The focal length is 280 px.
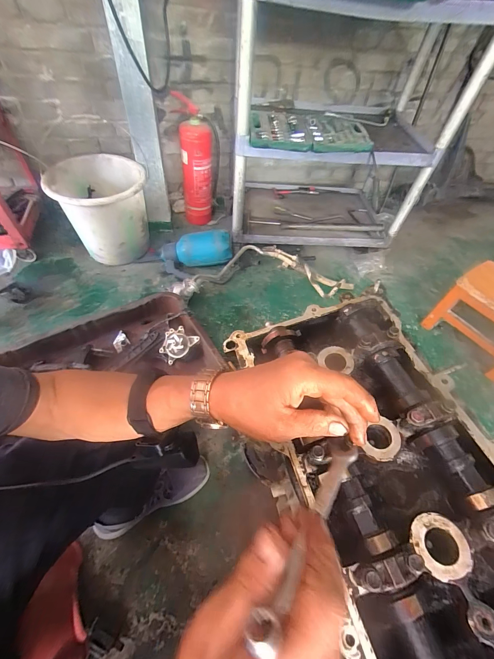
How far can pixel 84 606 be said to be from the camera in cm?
53.6

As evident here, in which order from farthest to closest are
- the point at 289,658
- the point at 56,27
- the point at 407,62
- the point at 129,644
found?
the point at 407,62
the point at 56,27
the point at 129,644
the point at 289,658

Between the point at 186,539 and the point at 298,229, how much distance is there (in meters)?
1.056

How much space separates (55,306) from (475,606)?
1168 mm

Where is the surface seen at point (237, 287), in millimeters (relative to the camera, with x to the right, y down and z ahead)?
(-37, -162, 1088)

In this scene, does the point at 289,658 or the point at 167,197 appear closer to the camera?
the point at 289,658

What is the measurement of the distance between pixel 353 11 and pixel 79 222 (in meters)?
0.948

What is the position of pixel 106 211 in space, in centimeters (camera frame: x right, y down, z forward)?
(-48.9, -41.0, 97.9)

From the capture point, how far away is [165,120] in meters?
1.071

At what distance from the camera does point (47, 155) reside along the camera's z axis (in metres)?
1.064

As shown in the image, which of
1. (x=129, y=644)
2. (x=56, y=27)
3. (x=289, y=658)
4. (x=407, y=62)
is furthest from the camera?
(x=407, y=62)

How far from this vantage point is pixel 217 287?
1075mm

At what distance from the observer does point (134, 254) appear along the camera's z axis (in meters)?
1.085

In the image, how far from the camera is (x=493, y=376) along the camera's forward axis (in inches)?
34.27

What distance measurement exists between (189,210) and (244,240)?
0.360 meters

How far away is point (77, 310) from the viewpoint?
97.8 centimetres

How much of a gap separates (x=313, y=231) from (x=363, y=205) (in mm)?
249

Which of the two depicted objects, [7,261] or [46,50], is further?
[7,261]

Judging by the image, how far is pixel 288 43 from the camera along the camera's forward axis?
3.023 feet

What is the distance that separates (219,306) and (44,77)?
0.915 metres

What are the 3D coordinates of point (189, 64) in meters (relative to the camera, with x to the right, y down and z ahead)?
(-0.189, -0.876, 0.930)

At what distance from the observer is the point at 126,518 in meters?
0.570

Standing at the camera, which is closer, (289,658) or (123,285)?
(289,658)
